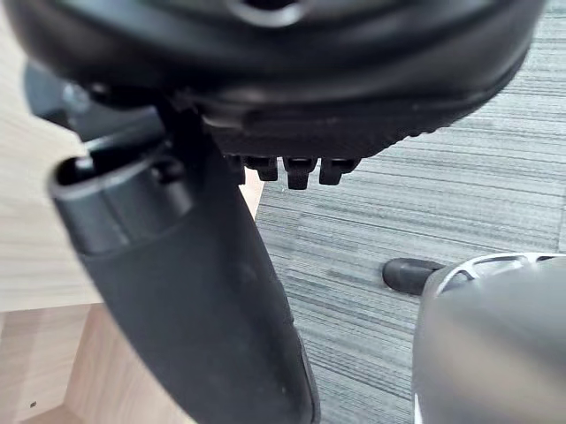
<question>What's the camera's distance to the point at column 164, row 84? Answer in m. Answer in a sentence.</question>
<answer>The range from the camera to the point at column 164, row 84 is 0.049 m.</answer>
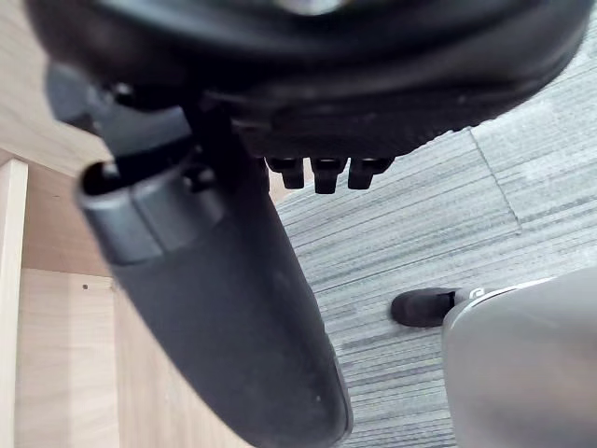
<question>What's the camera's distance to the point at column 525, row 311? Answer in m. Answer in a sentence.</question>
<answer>The range from the camera to the point at column 525, row 311 is 0.119 m.</answer>
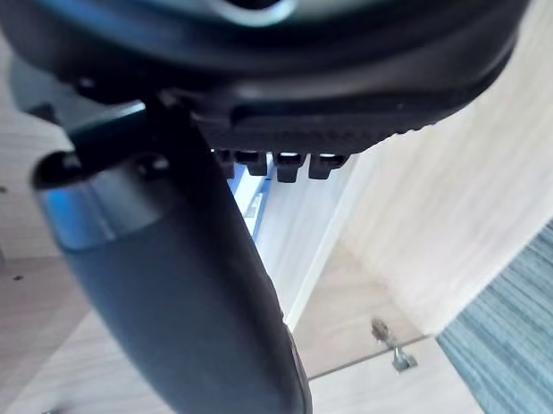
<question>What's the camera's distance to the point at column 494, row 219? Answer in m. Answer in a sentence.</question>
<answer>The range from the camera to the point at column 494, row 219 is 0.456 m.</answer>
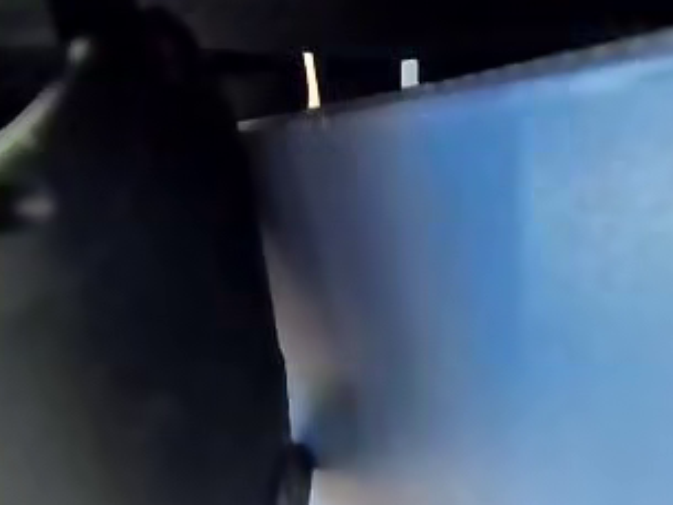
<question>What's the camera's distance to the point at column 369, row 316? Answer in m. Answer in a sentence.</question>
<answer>The range from the camera to the point at column 369, row 316 is 0.068 m.</answer>
